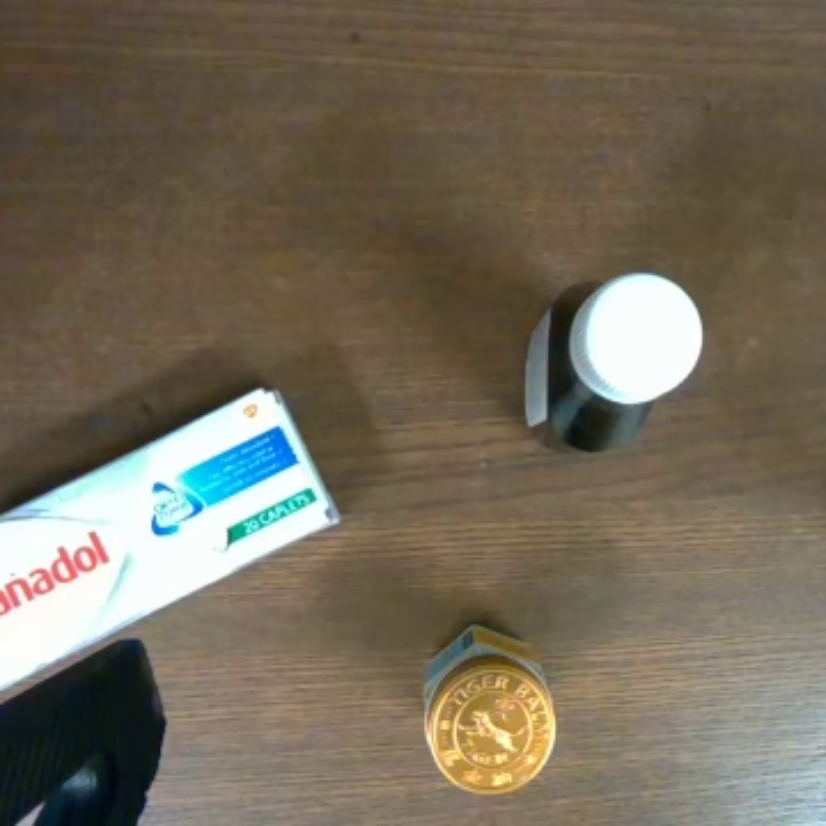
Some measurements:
the white cap - width (cm): 3
proximity winner the gold-lidded jar vs the white cap: white cap
distance from camera to the box near (x=198, y=503) (cm): 24
